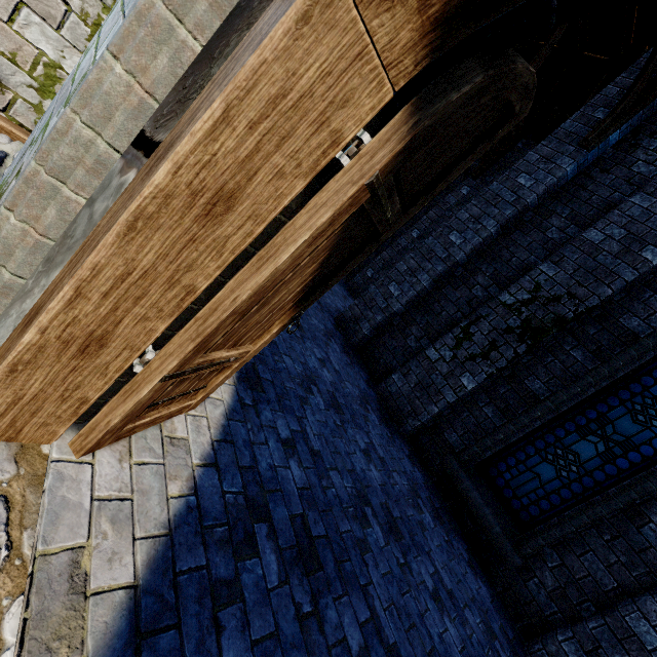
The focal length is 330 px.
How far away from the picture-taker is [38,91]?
256 centimetres

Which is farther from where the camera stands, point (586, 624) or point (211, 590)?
point (586, 624)

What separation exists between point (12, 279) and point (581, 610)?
20.0ft

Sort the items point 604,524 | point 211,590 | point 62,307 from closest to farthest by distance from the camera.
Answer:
point 62,307, point 211,590, point 604,524

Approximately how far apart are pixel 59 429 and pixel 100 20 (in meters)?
2.92

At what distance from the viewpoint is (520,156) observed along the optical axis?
31.9 feet

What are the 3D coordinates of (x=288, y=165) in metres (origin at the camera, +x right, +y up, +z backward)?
(-0.13, 0.52, -1.05)

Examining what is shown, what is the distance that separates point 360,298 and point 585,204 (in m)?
4.17

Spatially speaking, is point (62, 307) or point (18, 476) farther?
point (18, 476)

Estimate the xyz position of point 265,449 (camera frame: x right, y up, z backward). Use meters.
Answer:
(-0.51, -0.98, -2.67)

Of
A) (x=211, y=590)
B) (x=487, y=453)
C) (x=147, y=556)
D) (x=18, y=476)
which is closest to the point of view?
(x=18, y=476)

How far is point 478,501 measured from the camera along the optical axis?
182 inches

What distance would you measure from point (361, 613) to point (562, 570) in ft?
11.2

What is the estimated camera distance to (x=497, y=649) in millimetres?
3443

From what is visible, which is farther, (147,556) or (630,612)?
(630,612)

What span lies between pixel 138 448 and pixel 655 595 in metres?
5.31

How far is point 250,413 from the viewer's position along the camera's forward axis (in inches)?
111

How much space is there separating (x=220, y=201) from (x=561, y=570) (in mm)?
5681

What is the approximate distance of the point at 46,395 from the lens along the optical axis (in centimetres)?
133

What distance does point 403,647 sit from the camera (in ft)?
7.95

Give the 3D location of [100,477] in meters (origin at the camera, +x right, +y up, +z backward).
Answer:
(-1.11, -0.72, -1.59)

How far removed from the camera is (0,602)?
1.13 metres

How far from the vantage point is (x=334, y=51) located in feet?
2.89
